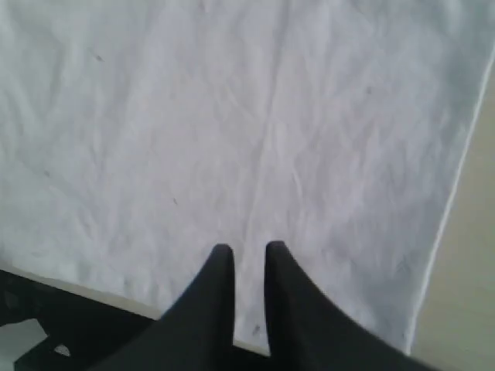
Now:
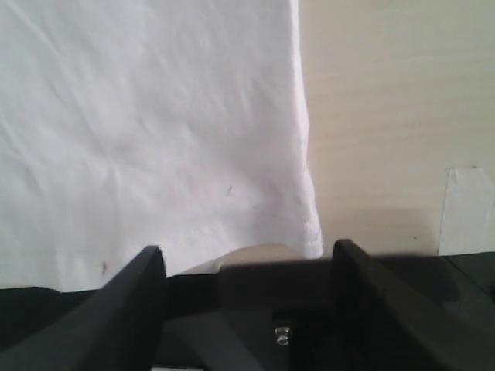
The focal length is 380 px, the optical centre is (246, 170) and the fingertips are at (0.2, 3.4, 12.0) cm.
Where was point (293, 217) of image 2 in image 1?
[393, 344]
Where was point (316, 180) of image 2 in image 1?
[416, 328]
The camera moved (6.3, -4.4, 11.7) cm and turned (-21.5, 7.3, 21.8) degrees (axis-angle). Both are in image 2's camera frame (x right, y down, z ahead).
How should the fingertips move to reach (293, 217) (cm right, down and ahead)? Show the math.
In image 1: (393, 344)
Lens distortion: small
With the camera's turn undone = (393, 344) rotated by (21.5, -7.3, -21.8) degrees = (355, 140)
Shift in y = 140 - 217 = -77 px
Pixels from centre = 140 - 170 = -30 px
Depth = (focal length * move down - pixels from centre * move ahead) / shift = (380 * (-4.4) - (-30) * 11.7) / (-77) = (-1672 - (-351)) / (-77) = -1321 / (-77) = 17.2 cm
Right of the camera = (x - centre x) * depth / focal length = (293 - 246) * 17.2 / 380 = 2.1 cm
Down from the camera = (y - centre y) * depth / focal length = (217 - 170) * 17.2 / 380 = 2.1 cm
Offset = (right, down, depth) - fingertips = (2.1, 2.1, 17.2) - (0.2, 3.4, 12.0) = (1.9, -1.3, 5.2) cm
Between the fingers? no
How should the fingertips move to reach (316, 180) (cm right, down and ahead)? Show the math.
In image 1: (416, 328)
Lens distortion: small
With the camera's turn undone = (416, 328) rotated by (21.5, -7.3, -21.8) degrees = (371, 119)
Shift in y = 119 - 180 = -61 px
Pixels from centre = 119 - 170 = -51 px
Depth = (focal length * move down - pixels from centre * move ahead) / shift = (380 * (-4.4) - (-51) * 11.7) / (-61) = (-1672 - (-596.7)) / (-61) = -1075.3 / (-61) = 17.6 cm
Right of the camera = (x - centre x) * depth / focal length = (316 - 246) * 17.6 / 380 = 3.2 cm
Down from the camera = (y - centre y) * depth / focal length = (180 - 170) * 17.6 / 380 = 0.5 cm
Offset = (right, down, depth) - fingertips = (3.2, 0.5, 17.6) - (0.2, 3.4, 12.0) = (3.0, -2.9, 5.6) cm
Between the fingers? no
